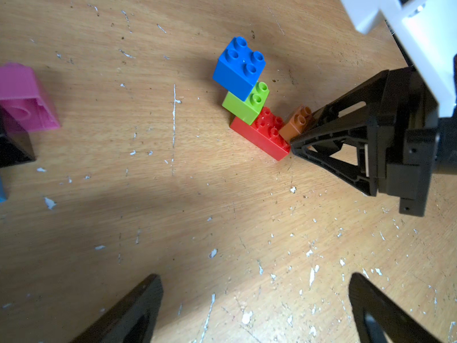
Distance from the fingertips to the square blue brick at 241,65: 14.0cm.
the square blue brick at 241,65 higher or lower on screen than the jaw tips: Higher.
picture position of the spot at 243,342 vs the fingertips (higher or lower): Lower.
